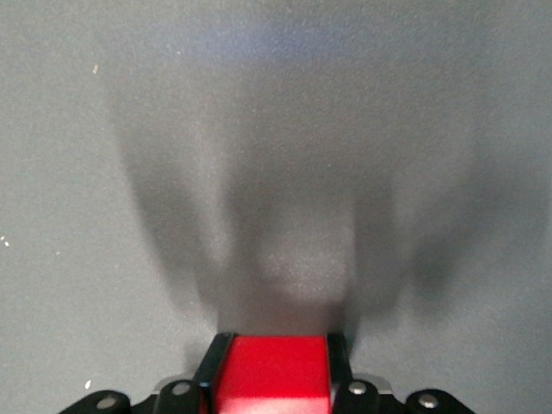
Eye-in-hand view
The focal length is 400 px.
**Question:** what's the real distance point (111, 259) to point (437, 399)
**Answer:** 11.6 centimetres

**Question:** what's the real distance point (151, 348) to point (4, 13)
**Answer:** 12.2 centimetres

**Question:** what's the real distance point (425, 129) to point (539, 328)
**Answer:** 8.6 centimetres

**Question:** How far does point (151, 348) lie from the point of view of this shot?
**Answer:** 15.7 centimetres

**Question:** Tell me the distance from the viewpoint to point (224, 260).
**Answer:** 14.3 centimetres

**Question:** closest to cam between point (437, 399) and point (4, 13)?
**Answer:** Point (437, 399)

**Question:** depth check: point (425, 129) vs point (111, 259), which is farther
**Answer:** Point (111, 259)

